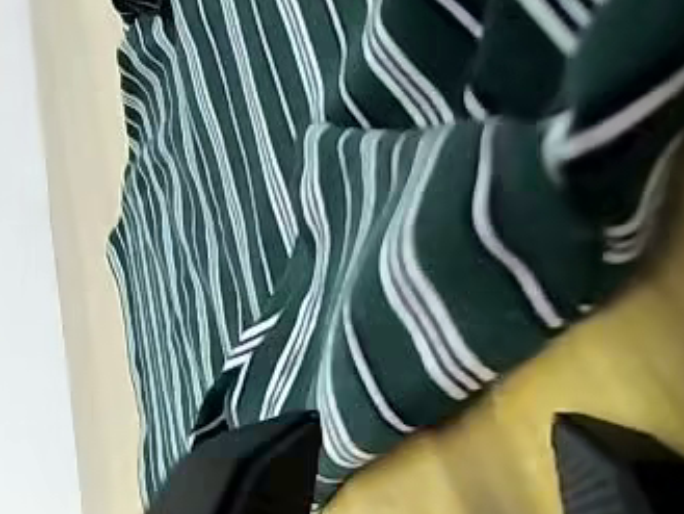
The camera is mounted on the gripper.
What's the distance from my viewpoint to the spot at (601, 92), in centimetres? Roughly 8 centimetres
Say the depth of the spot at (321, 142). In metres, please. Roughly 0.18 metres
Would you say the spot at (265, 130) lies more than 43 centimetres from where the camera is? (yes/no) No
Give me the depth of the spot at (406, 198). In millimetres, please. Roughly 121 millimetres
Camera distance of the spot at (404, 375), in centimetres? Roughly 13 centimetres
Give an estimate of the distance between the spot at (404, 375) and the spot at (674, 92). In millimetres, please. Roughly 70 millimetres
